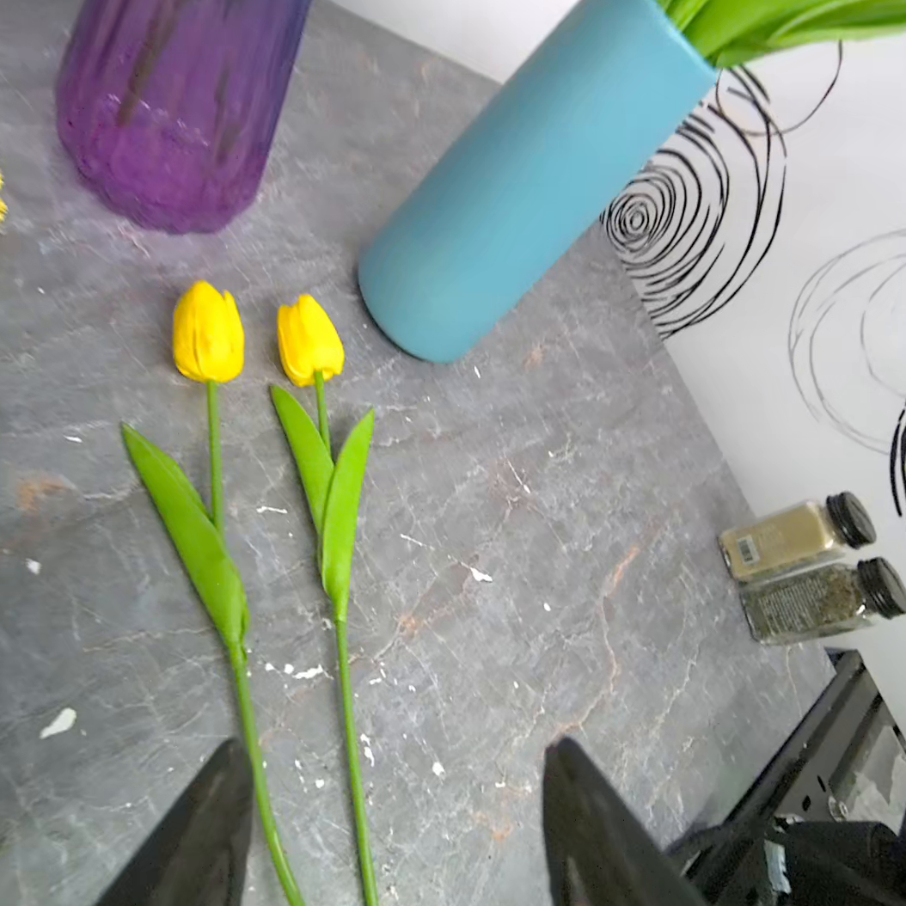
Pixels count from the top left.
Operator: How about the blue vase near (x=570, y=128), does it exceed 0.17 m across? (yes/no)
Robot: no
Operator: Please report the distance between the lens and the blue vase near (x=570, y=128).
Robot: 0.280 m
